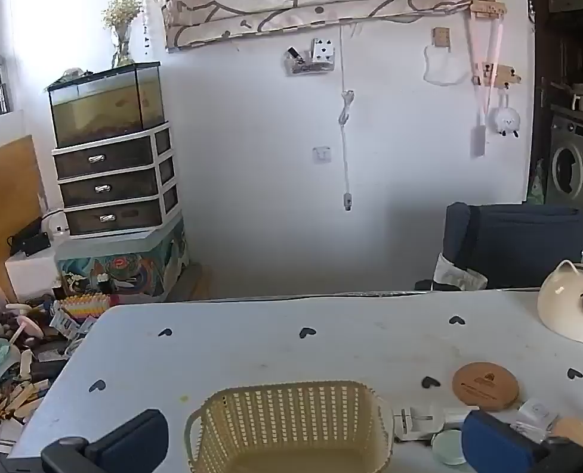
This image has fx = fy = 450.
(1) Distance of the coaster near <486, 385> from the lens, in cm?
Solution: 54.6 cm
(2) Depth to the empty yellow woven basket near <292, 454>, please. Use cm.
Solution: 47.8 cm
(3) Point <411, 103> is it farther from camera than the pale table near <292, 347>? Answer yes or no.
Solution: Yes
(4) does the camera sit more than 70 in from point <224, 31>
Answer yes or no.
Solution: No
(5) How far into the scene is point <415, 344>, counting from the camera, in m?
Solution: 0.658 m
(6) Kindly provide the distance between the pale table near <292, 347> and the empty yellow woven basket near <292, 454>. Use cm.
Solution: 22.0 cm
